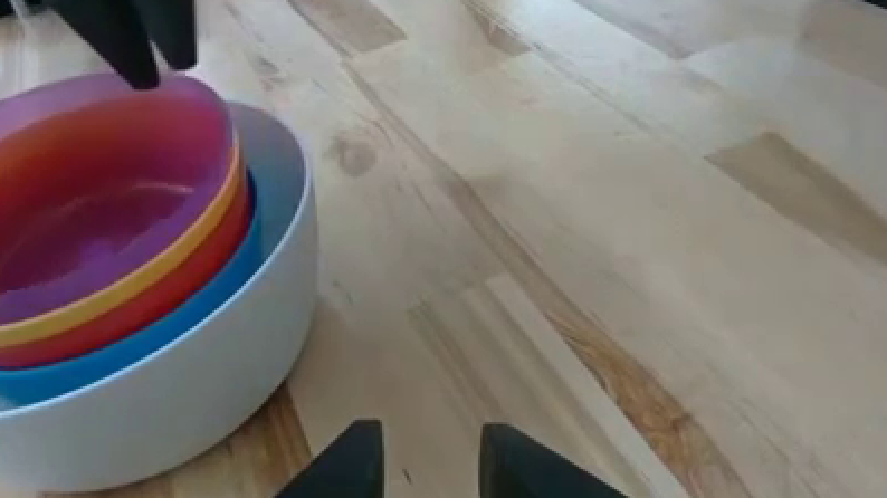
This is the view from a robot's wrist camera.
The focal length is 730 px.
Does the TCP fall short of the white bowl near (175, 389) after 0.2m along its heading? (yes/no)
no
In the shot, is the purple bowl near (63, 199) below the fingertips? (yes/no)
no
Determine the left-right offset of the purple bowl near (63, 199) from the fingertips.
12.8cm left
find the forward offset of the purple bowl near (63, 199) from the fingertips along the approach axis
17.9cm
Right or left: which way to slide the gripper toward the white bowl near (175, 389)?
left
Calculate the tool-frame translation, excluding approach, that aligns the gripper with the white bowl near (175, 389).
6.3cm left / 2.4cm down
